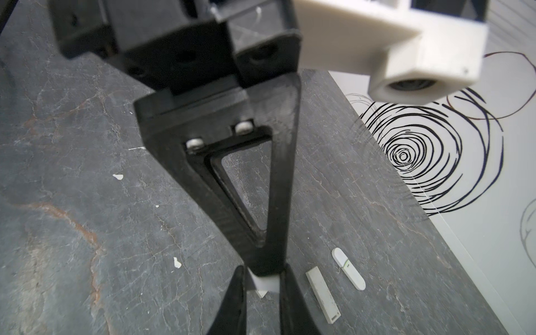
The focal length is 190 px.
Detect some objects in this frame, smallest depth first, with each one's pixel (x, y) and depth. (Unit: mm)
- white rectangular stick: [328, 306], 229 mm
- white usb stick: [341, 260], 270 mm

